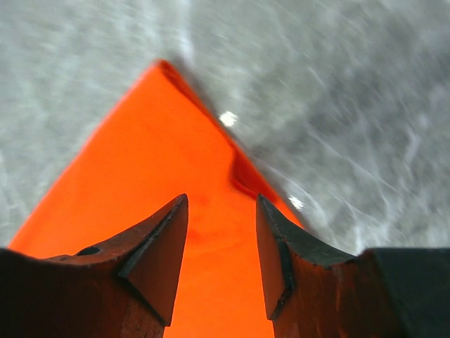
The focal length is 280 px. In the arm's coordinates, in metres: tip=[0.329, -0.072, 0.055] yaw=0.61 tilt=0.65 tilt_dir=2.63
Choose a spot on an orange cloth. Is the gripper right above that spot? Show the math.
Orange cloth: at (159, 148)
Where the gripper would land: (243, 176)
Offset right in the picture ~ -0.062 m
Offset up in the picture ~ 0.016 m
Picture right, in the arm's axes = (cos(yaw), sin(yaw)) = (cos(0.61), sin(0.61)) = (0.820, 0.573)
Picture up, in the arm's axes = (-sin(yaw), cos(yaw)) = (-0.573, 0.820)
Move = offset right * picture right + offset up * picture up = -0.062 * (0.820, 0.573) + 0.016 * (-0.573, 0.820) = (-0.060, -0.022) m
New position = tip + move = (0.329, -0.072) + (-0.060, -0.022) = (0.269, -0.094) m
Length of the move = sqrt((-0.060)**2 + (-0.022)**2) = 0.064 m
Lined up (within 0.02 m)? 0.064 >= 0.02, so no
